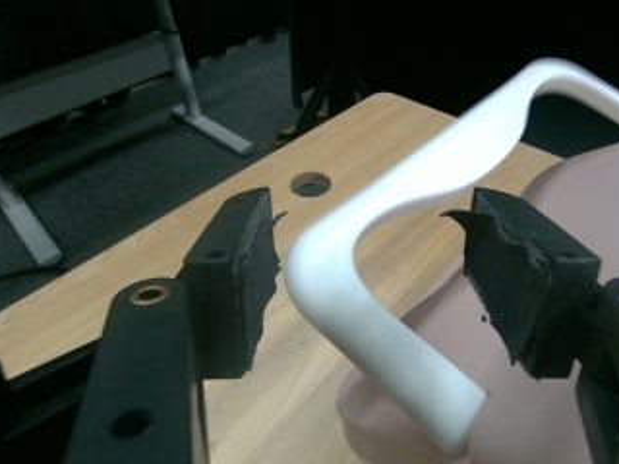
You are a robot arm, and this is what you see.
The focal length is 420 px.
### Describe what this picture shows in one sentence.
Two dark, worn gripper jaws are positioned on either side of a curved white handle-like bar, with a pale pink object beneath it and a light wooden tabletop with a round hole behind.

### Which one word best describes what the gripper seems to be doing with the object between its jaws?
Grasping

### From this vantage point, how far off is the white handle near (333, 271) (inches)? Tell me briefly.
Estimated at 5.1in.

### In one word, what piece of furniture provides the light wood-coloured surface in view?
Table

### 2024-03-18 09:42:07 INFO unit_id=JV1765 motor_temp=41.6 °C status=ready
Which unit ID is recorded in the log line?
The unit ID recorded is JV1765.

